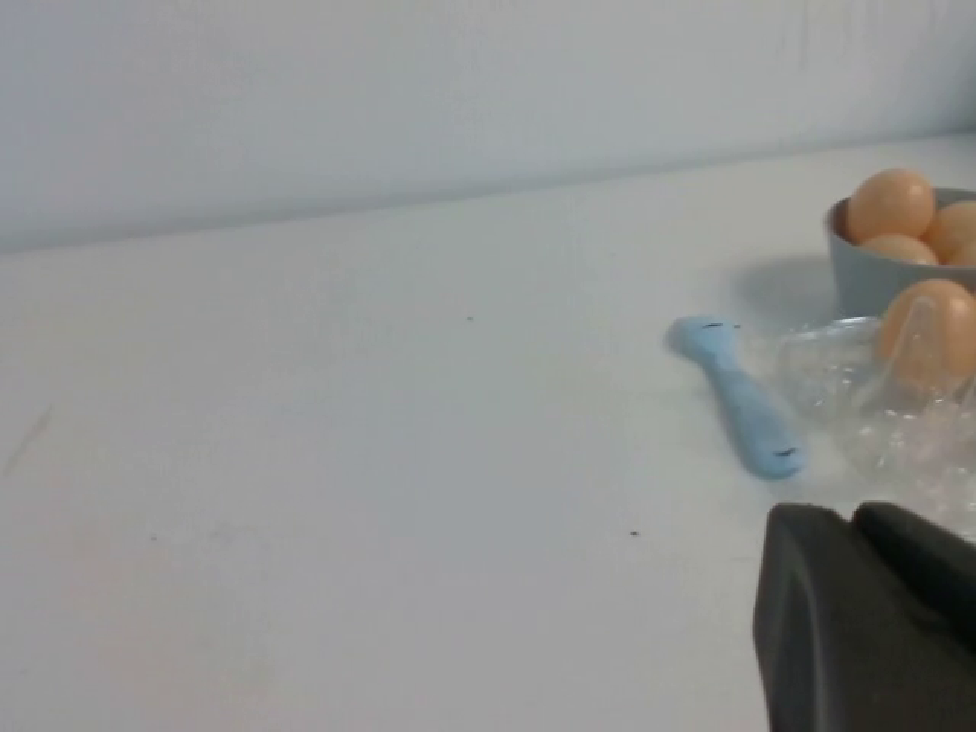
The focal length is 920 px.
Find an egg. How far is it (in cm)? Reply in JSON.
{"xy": [892, 202], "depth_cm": 51.0}
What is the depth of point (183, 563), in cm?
40.4
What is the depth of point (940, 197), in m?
0.53
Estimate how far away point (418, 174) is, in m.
0.77
